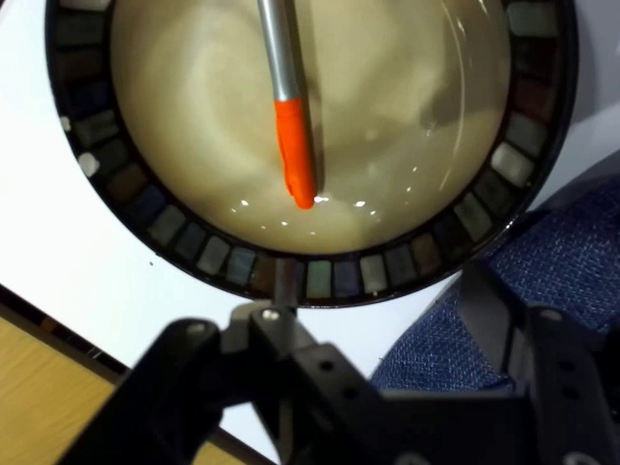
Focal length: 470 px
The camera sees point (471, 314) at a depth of 158 mm.
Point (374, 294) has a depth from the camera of 234 mm.
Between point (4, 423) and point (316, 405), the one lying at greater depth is point (4, 423).
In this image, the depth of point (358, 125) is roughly 236 mm.
